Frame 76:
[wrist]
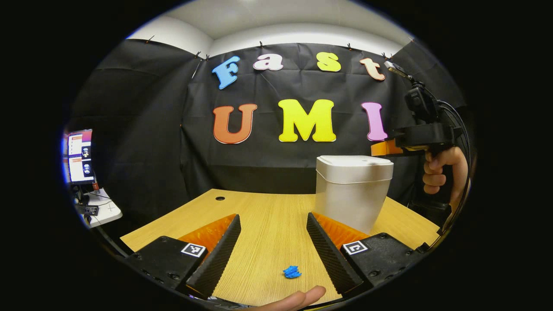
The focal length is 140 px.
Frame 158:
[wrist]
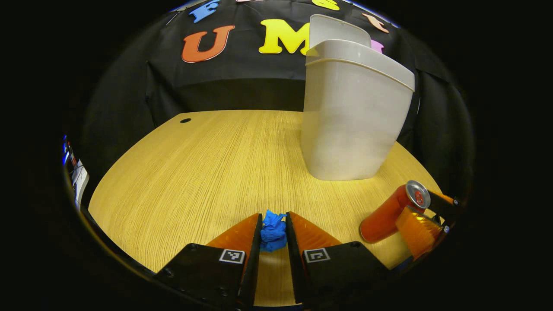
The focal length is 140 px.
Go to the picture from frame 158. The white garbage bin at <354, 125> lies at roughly 17 centimeters from the camera.
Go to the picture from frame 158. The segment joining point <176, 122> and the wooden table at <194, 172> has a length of 44 centimeters.
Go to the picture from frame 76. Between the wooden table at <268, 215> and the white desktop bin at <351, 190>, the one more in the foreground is the white desktop bin.
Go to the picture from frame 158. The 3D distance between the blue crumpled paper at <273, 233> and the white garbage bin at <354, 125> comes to 19 centimeters.
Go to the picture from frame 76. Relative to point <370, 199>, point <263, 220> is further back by 21 centimeters.
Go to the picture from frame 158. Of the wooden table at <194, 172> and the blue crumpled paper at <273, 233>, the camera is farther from the wooden table.
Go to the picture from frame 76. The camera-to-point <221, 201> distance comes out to 63 centimeters.
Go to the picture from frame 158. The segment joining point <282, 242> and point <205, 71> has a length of 74 centimeters.
